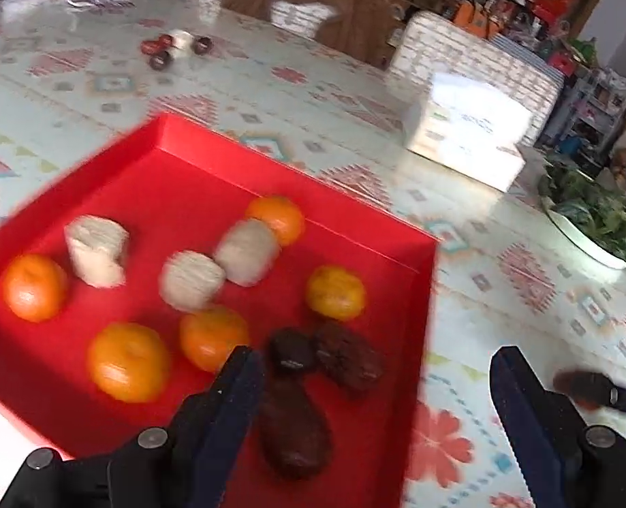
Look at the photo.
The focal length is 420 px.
Camera-to-point at [457, 137] range in cm?
=> 44.8
How far from the camera would you say the red tray at [160, 185] is in cm?
=> 28.8
Tell me how far into the scene the point at [506, 194] sits, measured from the camera. (in cm)
=> 49.4
How far apart, point to point, are the red tray at [160, 185] and the point at [288, 49] in cm?
=> 44.4
What's the distance to the point at [33, 101] from the camera position in cm?
=> 31.5
hey which is further back, the point at [551, 73] or the point at [288, 49]
=> point at [551, 73]
What's the depth of the point at [390, 119] in this frame in cm?
=> 53.6
